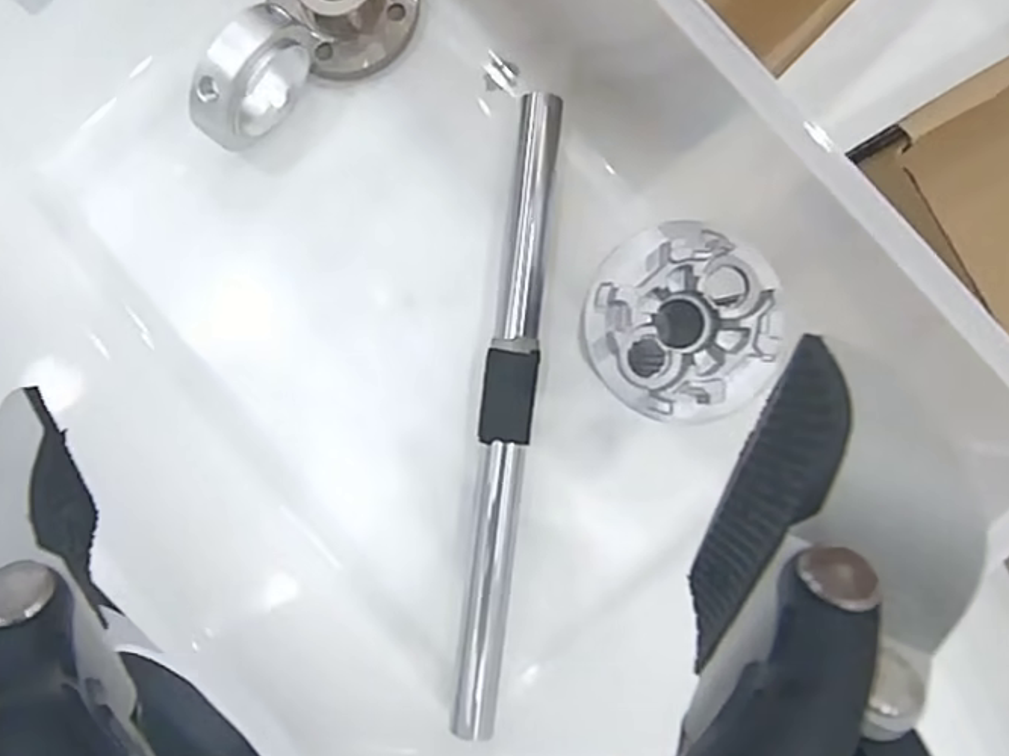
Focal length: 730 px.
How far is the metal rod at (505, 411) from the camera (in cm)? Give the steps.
Real size ≈ 21.7 cm
Endpoints: (467, 738), (543, 94)
Size in pixels = sqrt((543 - 467)^2 + (738 - 94)^2) = 648 px
Depth = focal length * real size / size in pixels = 730 * 21.7 / 648 = 24.4 cm
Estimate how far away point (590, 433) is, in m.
0.253
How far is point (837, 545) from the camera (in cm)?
7.5
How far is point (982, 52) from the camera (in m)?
0.264
